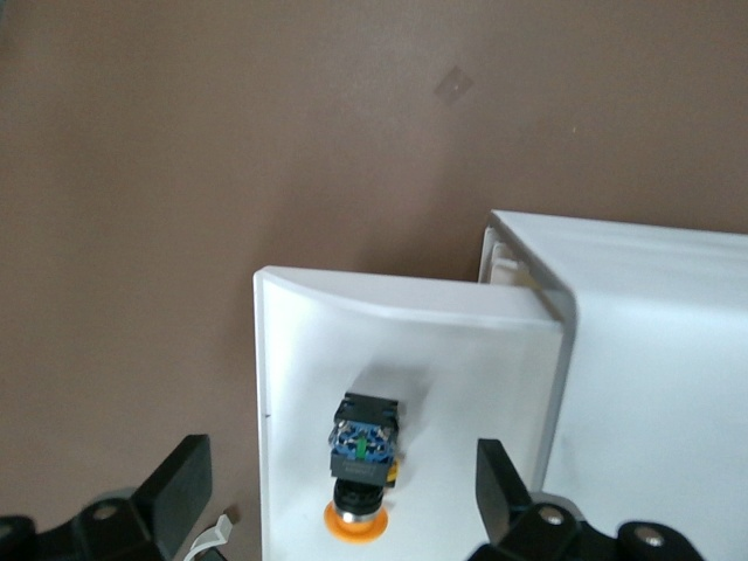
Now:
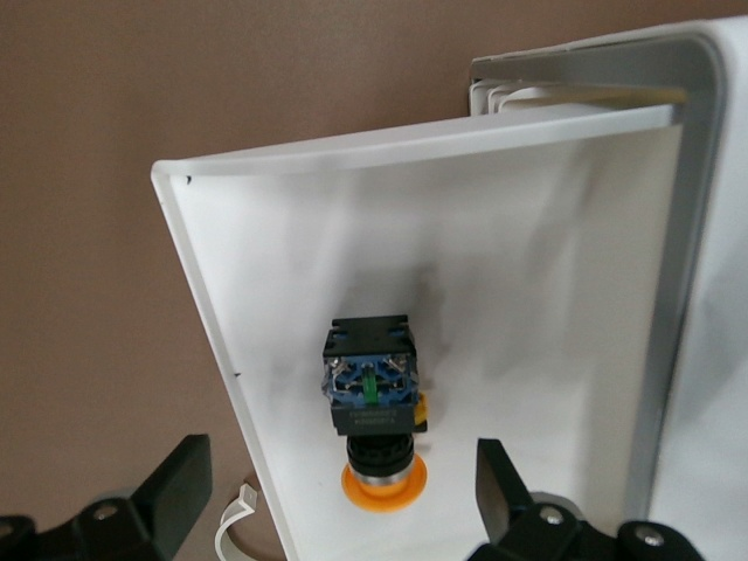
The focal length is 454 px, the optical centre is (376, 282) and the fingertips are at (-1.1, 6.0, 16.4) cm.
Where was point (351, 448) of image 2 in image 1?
[337, 488]
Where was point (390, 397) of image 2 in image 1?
[374, 456]
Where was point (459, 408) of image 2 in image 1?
[421, 479]
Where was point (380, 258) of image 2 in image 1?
[388, 358]
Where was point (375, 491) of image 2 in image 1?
[347, 526]
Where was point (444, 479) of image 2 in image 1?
[399, 530]
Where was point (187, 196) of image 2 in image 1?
[272, 291]
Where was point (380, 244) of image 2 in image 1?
[390, 349]
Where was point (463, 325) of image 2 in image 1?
[435, 418]
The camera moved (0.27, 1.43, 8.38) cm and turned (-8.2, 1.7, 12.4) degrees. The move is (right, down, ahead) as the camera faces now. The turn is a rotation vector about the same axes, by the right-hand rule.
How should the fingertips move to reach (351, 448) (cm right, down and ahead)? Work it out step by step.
Match in image 1: (337, 488)
Lens distortion: small, but the point shifts too little to triangulate reliably
Depth ≈ 19.5 cm
Right of the camera = (x - centre x) × depth / focal length = (351 - 376) × 19.5 / 454 = -1.1 cm
Down from the camera = (y - centre y) × depth / focal length = (448 - 282) × 19.5 / 454 = 7.1 cm
Offset = (right, down, depth) - fingertips = (-1.1, 7.1, 19.5) - (-1.1, 6.0, 16.4) = (0.0, 1.1, 3.1) cm
Between the fingers? no
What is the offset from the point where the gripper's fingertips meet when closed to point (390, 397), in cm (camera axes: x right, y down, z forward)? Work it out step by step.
Match in image 1: (374, 456)
Lens distortion: small, but the point shifts too little to triangulate reliably
Depth ≈ 17.9 cm
Right of the camera = (x - centre x) × depth / focal length = (390 - 376) × 17.9 / 454 = 0.6 cm
Down from the camera = (y - centre y) × depth / focal length = (397 - 282) × 17.9 / 454 = 4.5 cm
Offset = (right, down, depth) - fingertips = (0.6, 4.5, 17.9) - (-1.1, 6.0, 16.4) = (1.7, -1.5, 1.5) cm
Between the fingers? no
